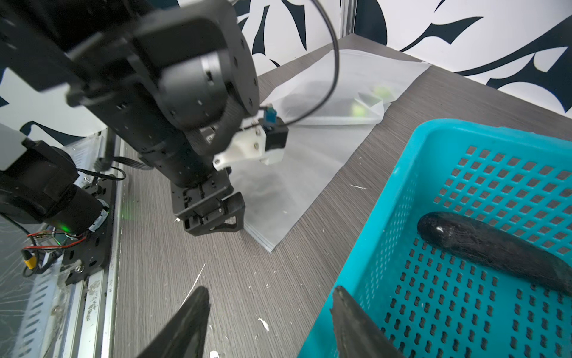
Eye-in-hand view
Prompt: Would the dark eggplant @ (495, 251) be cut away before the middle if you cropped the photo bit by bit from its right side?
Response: yes

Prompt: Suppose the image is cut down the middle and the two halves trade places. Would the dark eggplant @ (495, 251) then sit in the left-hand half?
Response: yes

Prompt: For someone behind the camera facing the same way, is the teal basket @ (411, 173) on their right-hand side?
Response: yes

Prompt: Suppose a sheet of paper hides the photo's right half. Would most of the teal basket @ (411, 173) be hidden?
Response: yes

